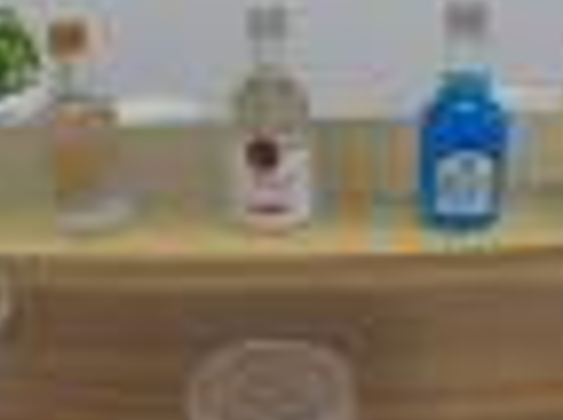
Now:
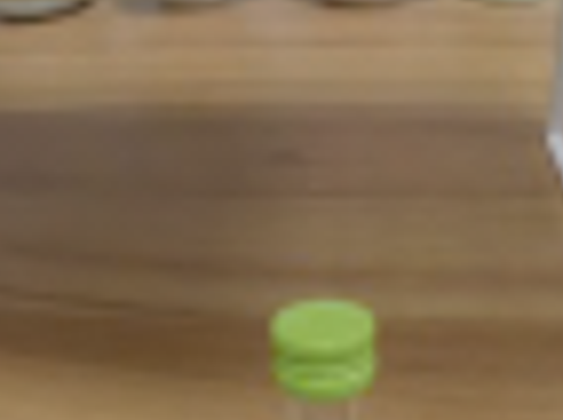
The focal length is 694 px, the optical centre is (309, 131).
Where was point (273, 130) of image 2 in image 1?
[390, 301]
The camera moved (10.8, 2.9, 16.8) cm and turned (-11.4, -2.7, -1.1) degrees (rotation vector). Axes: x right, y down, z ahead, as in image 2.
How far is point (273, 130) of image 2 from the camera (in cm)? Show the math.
Same point in image 1: (390, 301)
Lens distortion: small
Corrected for the turn = (390, 301) rotated by (11.4, 2.7, 1.1) degrees = (419, 162)
Shift in x = 419 - 273 = 146 px
Pixels from centre = 419 - 309 = 110 px
Depth = (focal length · move right - pixels from centre · move ahead) / shift = (694 · 10.8 - 110 · 16.8) / 146 = (7495.2 - 1848) / 146 = 5647.2 / 146 = 38.7 cm
